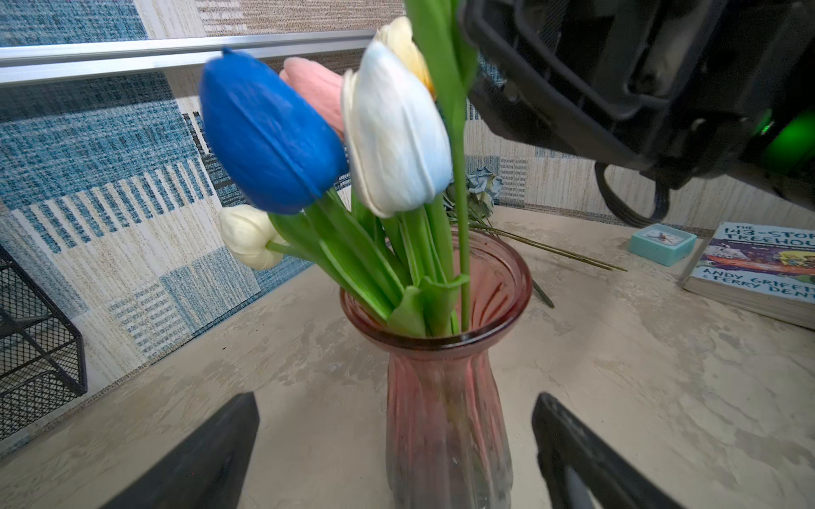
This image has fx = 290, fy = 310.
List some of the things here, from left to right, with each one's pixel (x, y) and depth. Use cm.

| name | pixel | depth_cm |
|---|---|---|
| white tulip | [246, 230] | 16.1 |
| blue artificial flower | [483, 180] | 63.8 |
| small teal box | [664, 245] | 44.4 |

